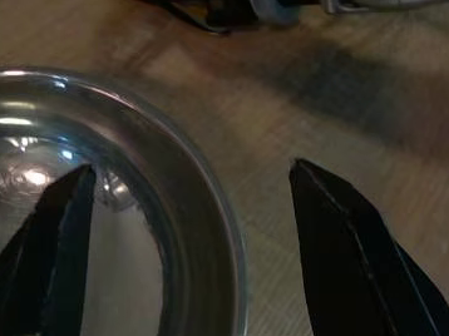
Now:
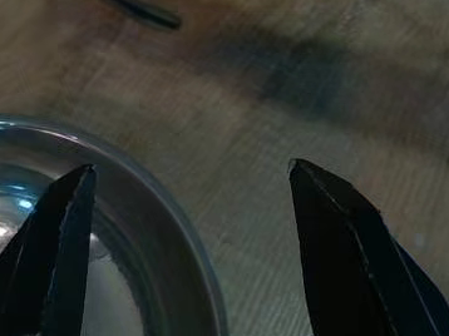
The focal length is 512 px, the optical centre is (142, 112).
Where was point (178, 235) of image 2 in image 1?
[207, 198]
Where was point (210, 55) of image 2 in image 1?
[254, 49]
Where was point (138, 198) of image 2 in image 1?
[173, 161]
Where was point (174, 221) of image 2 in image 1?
[205, 185]
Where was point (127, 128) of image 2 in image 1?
[167, 107]
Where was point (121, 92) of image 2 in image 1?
[165, 73]
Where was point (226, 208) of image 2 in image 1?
[254, 192]
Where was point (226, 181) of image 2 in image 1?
[257, 167]
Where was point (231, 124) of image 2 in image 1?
[268, 115]
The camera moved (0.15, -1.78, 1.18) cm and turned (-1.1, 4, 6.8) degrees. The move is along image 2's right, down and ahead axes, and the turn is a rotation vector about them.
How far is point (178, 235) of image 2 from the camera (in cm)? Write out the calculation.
In image 1: (207, 198)
Lens distortion: small
Corrected for the turn = (207, 198) rotated by (1.1, -4, -6.8) degrees = (180, 181)
Parallax in y = 181 - 235 = -54 px
Pixels from centre = 181 - 112 = 69 px
Depth = (focal length * move down - pixels from centre * move ahead) / parallax = (512 * (-1.78) - 69 * 1.18) / (-54) = (-911.36 - 81.42) / (-54) = -992.78 / (-54) = 18.4 cm
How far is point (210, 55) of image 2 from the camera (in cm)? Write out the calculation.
In image 1: (254, 49)
Lens distortion: small
Corrected for the turn = (254, 49) rotated by (1.1, -4, -6.8) degrees = (209, 29)
Parallax in y = 29 - 55 = -26 px
Pixels from centre = 29 - 112 = -83 px
Depth = (focal length * move down - pixels from centre * move ahead) / parallax = (512 * (-1.78) - (-83) * 1.18) / (-26) = (-911.36 - (-97.94)) / (-26) = -813.42 / (-26) = 31.3 cm
